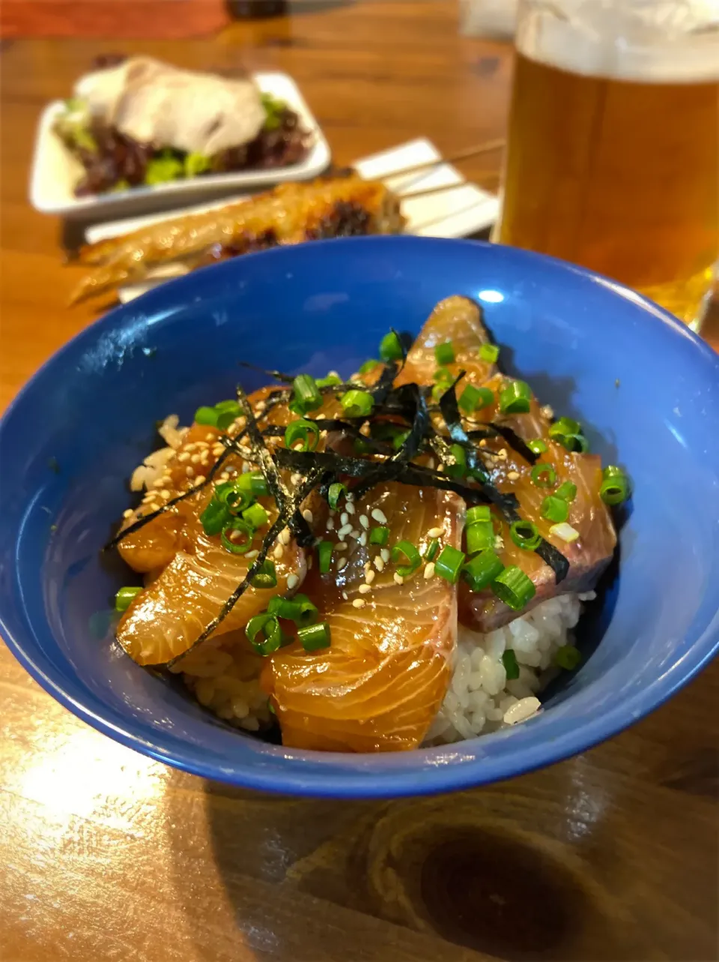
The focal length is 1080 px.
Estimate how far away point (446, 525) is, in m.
0.265
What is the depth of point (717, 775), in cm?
26.2
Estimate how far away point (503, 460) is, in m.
0.280
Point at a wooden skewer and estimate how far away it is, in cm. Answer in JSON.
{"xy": [448, 159], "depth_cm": 42.1}
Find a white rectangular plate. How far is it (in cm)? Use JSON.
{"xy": [417, 211], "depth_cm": 41.3}
